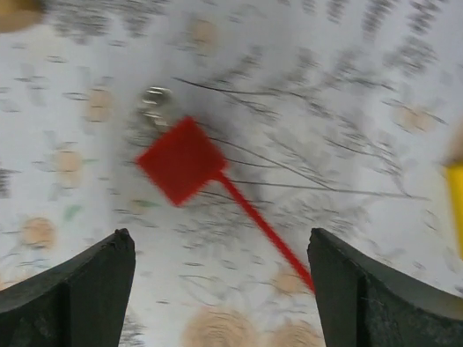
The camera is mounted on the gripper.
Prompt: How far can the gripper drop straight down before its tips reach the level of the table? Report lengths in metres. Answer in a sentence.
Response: The drop is 0.049 metres.

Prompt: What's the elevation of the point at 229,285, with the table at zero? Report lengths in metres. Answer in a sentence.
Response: It's 0.000 metres up.

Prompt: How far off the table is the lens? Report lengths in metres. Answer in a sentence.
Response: The camera is at 0.192 metres.

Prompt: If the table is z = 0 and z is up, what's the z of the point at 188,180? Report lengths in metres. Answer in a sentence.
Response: It's 0.020 metres up.

